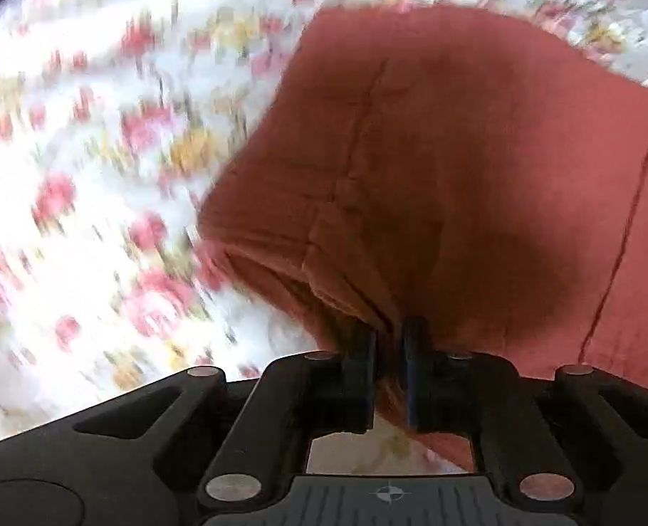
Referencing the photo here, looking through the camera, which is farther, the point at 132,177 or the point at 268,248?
the point at 132,177

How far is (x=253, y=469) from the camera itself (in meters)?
0.067

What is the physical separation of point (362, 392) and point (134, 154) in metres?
0.177

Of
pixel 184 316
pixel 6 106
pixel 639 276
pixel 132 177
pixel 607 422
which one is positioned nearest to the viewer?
pixel 607 422

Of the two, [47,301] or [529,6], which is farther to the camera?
[529,6]

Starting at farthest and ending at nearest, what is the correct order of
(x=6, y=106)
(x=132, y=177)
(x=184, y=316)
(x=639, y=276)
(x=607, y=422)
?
(x=6, y=106) > (x=132, y=177) > (x=184, y=316) > (x=639, y=276) > (x=607, y=422)

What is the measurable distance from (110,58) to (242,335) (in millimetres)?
176

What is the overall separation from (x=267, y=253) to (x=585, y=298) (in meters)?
0.104

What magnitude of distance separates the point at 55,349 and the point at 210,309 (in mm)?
72

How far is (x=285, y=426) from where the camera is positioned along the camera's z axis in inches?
3.12

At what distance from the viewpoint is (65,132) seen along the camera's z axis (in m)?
0.238

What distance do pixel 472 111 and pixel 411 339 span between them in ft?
0.325

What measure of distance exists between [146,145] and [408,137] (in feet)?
0.406

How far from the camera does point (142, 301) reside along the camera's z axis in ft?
0.664

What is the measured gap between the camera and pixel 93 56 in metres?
0.263

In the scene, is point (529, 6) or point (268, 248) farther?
point (529, 6)

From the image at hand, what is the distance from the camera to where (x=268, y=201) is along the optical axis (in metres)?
0.176

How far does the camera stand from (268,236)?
169 mm

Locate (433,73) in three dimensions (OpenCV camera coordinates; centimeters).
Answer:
(4.0, -7.1, 18.7)

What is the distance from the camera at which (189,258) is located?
0.677 ft

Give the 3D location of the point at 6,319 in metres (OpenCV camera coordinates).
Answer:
(-0.143, 0.028, 0.207)

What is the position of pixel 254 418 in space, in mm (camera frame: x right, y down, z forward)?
(-11, 25, 81)

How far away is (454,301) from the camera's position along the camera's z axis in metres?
0.162
